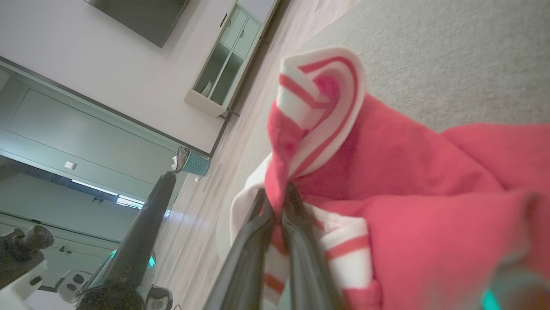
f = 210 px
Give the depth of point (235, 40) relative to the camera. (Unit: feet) Somewhere near 7.1 ft.
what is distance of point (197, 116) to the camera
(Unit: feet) Depth: 7.4 ft.
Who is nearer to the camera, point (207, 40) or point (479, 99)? Looks like point (479, 99).
